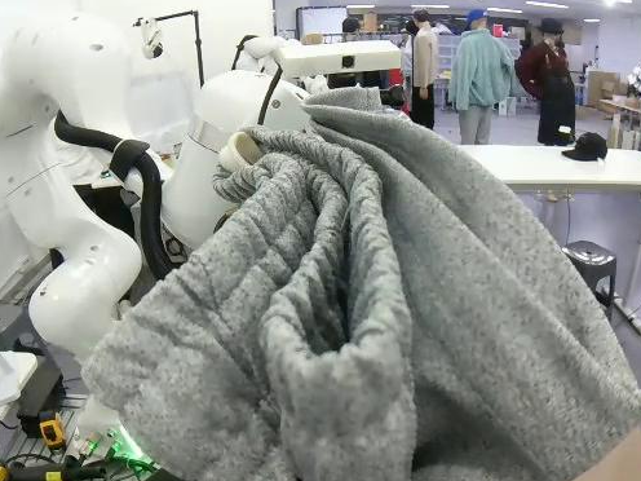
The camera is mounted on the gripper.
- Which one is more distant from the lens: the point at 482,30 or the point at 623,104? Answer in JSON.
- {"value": "point at 623,104"}
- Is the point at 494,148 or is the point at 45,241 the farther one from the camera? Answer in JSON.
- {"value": "point at 494,148"}
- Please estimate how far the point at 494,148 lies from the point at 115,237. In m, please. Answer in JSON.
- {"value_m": 1.92}
